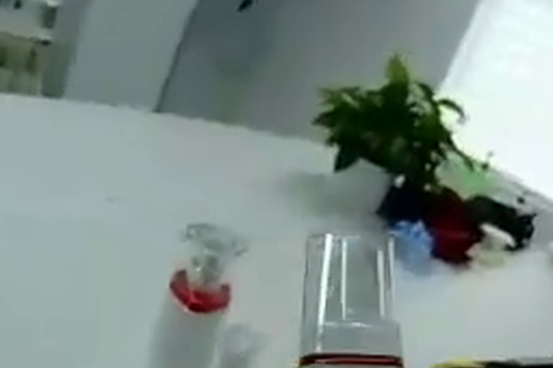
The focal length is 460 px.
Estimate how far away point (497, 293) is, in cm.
101.3
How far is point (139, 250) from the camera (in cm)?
55.8
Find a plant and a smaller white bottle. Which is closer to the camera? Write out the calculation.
Plant: pixel (393, 124), depth ≈ 107.7 cm
Smaller white bottle: pixel (200, 291), depth ≈ 30.2 cm
Depths: 30.2 < 107.7
Answer: smaller white bottle
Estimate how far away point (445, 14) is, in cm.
235.1
